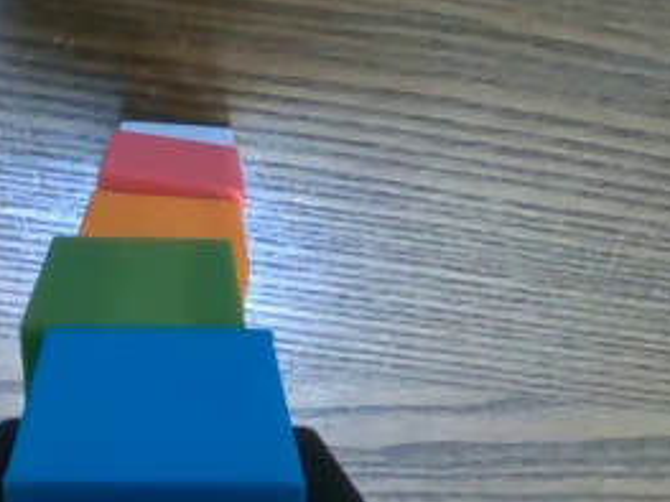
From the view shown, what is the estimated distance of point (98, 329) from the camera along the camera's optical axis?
91 mm

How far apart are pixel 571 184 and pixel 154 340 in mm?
143

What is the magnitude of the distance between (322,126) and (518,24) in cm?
4.8

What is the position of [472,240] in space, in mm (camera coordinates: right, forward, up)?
(32, 212, 3)

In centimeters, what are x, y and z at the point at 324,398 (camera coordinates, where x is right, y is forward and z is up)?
(-0.4, 22.4, -3.8)

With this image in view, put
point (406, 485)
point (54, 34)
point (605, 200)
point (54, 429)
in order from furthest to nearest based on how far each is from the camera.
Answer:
1. point (406, 485)
2. point (605, 200)
3. point (54, 34)
4. point (54, 429)

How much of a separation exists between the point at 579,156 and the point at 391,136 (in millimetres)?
44

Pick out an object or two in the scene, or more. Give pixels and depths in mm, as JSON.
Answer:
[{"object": "stacked cubes", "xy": [136, 289], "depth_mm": 101}, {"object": "blue cube", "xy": [156, 487], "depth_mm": 71}]

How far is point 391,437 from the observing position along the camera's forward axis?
23.2 cm

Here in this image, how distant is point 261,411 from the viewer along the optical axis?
0.270ft

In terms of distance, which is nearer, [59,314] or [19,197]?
[59,314]

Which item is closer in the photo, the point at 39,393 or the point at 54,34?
the point at 39,393

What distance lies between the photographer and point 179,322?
0.314 ft

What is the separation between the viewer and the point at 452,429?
23.4 cm

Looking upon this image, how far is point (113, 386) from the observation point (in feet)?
0.270

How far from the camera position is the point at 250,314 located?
8.27 inches

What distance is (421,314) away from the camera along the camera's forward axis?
0.218 metres

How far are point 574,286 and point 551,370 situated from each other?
2.4cm
